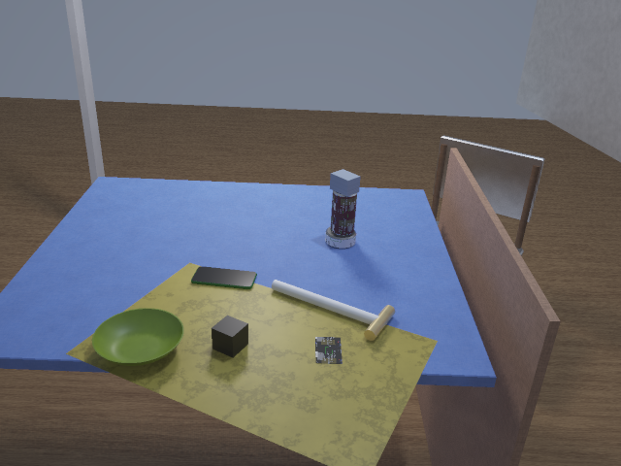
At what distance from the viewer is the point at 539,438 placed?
7.067 ft

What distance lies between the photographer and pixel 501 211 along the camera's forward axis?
2.45 meters

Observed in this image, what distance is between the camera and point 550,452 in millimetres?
2096

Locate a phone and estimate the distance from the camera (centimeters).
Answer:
(224, 278), 145.5 centimeters

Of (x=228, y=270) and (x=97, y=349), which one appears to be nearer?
(x=97, y=349)

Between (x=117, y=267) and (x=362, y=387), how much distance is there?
0.71 metres

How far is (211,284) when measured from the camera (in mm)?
1435

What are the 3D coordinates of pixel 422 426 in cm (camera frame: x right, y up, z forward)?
(41.1, -71.0, 218.1)

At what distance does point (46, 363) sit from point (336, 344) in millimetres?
587

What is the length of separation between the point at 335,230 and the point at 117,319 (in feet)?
2.04

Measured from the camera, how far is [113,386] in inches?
90.51

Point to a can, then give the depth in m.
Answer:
(343, 214), 1.581 m

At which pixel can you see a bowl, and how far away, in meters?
(138,336), 1.250 meters

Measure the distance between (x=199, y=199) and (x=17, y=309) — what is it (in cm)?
67.9

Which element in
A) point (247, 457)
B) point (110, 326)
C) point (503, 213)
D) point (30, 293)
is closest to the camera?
point (110, 326)

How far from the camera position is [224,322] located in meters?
1.22

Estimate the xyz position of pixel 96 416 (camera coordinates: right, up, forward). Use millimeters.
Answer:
(-779, -666, 2164)

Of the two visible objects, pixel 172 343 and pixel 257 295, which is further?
pixel 257 295

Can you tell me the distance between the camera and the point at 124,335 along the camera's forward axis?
124.8 centimetres

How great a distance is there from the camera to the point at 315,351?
1.23 m

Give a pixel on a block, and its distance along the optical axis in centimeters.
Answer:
(344, 183), 153.8 centimeters
